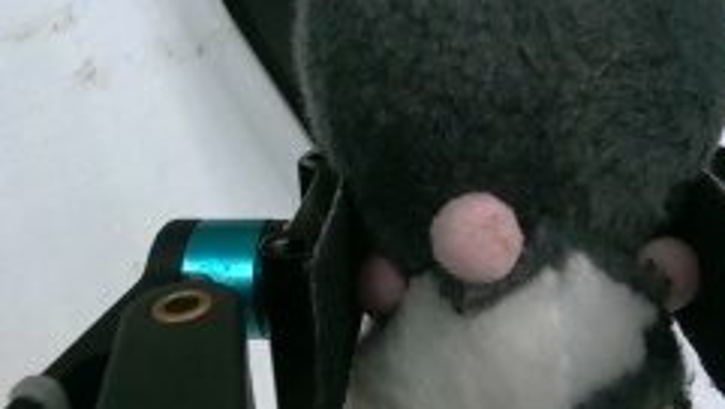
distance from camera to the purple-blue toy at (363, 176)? I can't find the purple-blue toy in this picture.
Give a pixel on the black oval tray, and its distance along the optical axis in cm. This image doesn't seem to have a black oval tray in it.
